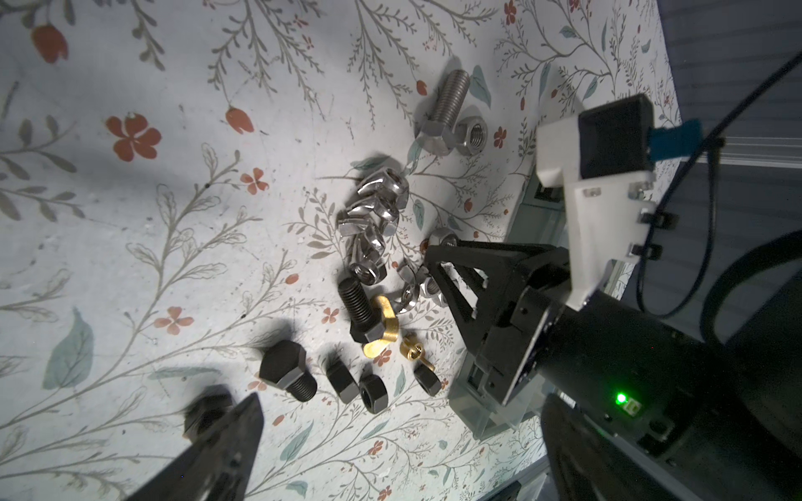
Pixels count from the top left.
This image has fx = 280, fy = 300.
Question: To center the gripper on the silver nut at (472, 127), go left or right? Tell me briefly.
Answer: The silver nut at (472, 127) lies to the gripper's right.

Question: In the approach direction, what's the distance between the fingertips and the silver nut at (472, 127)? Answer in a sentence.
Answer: Projected onto the approach axis, the distance from the fingertips to the silver nut at (472, 127) comes to 15.7 centimeters.

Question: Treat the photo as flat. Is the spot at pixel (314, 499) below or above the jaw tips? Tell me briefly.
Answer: In the photo, the spot at pixel (314, 499) is below the jaw tips.

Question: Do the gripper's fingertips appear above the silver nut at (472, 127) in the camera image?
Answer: No.

